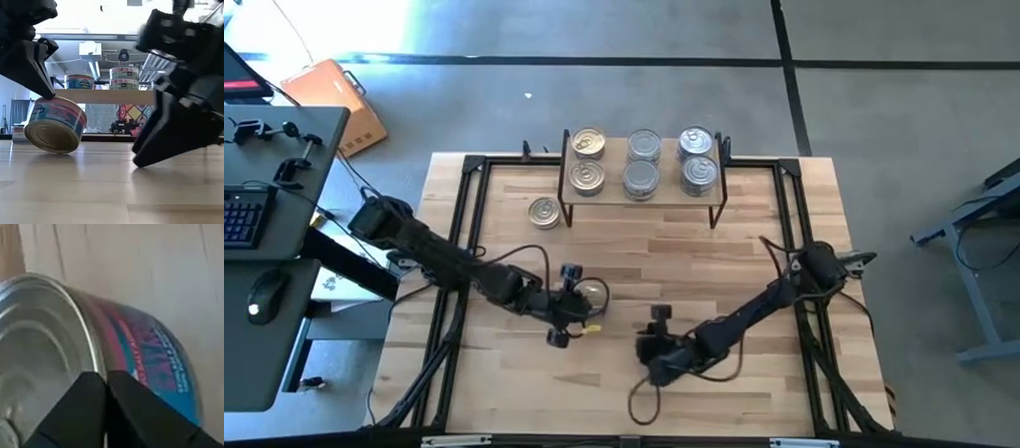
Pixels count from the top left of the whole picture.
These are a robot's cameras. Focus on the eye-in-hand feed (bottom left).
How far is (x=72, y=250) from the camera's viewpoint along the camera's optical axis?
0.685 ft

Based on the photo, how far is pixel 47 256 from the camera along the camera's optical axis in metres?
0.211

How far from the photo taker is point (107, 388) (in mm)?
96

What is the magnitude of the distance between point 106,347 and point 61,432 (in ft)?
0.155

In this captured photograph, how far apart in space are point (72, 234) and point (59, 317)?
0.312 ft

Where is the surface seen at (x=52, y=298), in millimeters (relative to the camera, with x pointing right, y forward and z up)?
(-16, 126, 10)

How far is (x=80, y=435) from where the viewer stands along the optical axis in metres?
0.073

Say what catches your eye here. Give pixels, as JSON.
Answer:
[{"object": "loose tin", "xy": [54, 389]}]

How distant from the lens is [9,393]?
0.448 ft

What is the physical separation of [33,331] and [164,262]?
0.087 metres

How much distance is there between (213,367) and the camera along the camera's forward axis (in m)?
0.186

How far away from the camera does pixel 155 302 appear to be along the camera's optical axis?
0.643ft

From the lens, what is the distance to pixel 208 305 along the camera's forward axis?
0.628ft

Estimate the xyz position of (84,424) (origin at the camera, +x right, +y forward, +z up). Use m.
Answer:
(-0.005, 0.077, -0.014)
